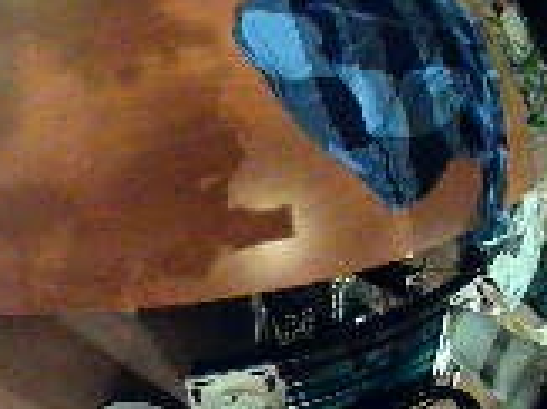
### From the camera's point of view, is the point at [162, 360] or the point at [1, 176] farther away? Answer in JSON.
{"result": "point at [162, 360]"}

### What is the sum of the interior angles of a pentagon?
540 degrees

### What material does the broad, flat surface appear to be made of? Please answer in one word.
Wood

### Which has more distance from the camera: the point at [172, 45] or the point at [68, 192]? Answer in JSON.
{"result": "point at [172, 45]"}

### What's the camera's distance to the wooden table @ [95, 112]? Give it in centimetres. Answer in JSON.
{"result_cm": 21.9}

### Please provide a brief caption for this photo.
Checked cloth on a wooden surface

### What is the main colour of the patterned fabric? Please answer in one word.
Blue

